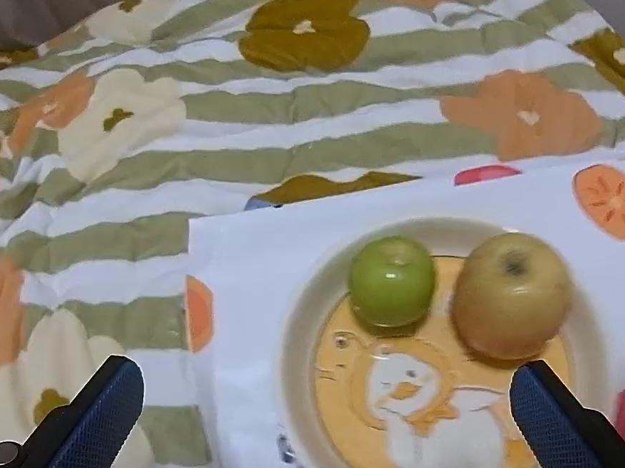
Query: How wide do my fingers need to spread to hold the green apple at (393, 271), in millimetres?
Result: 48
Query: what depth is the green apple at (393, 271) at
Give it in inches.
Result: 9.3
